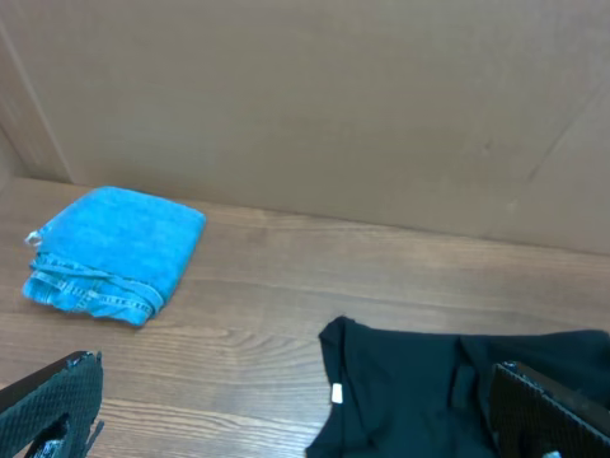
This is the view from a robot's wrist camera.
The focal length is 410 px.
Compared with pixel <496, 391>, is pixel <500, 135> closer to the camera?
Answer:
No.
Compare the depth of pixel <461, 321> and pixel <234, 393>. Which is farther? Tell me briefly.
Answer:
Pixel <461, 321> is the farther one.
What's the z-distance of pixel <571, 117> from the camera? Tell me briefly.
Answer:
606 mm, roughly.
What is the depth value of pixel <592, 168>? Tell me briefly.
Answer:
Around 676 mm.
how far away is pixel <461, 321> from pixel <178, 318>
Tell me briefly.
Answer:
My estimate is 471 mm.
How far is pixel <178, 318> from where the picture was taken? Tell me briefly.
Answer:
Estimated at 651 mm.
